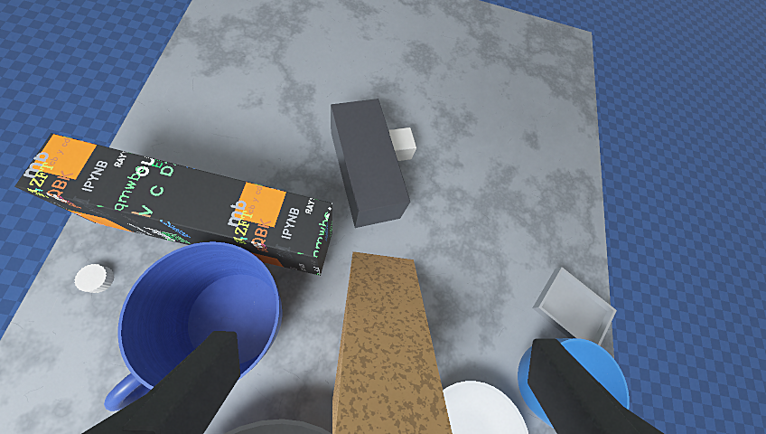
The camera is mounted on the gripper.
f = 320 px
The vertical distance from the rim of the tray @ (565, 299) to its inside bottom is 0.3 in.
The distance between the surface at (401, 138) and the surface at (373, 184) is 3.1 in.
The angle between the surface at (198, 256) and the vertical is 6 degrees.
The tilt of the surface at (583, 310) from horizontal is 0 degrees.
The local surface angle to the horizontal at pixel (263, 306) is 0 degrees.
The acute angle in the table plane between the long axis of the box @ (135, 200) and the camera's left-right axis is 12 degrees.
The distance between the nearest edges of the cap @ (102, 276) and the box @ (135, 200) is 1.4 in.
